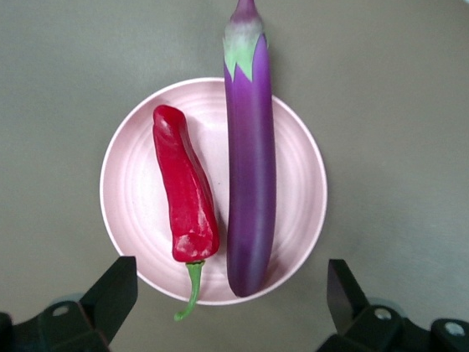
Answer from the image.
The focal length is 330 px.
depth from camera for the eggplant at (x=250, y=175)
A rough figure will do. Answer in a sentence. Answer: The depth is 25 cm.
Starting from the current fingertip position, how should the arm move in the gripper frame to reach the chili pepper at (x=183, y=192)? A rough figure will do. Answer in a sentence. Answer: You'd move 5 cm to the left, 2 cm up and 11 cm forward.
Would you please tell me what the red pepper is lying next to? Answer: The purple eggplant.
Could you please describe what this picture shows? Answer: A red pepper and a long purple eggplant lie on a pink plate on a grey surface, with two black gripper fingers at the bottom edge.
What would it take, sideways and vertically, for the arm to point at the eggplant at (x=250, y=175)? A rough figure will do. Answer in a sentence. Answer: Move the gripper 1 cm to the right and 4 cm up.
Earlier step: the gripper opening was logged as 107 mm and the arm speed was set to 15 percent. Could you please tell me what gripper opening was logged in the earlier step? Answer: The gripper opening was logged as 107 mm.
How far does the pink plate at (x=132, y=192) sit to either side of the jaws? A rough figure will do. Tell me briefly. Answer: Best guess: 10 cm to the left.
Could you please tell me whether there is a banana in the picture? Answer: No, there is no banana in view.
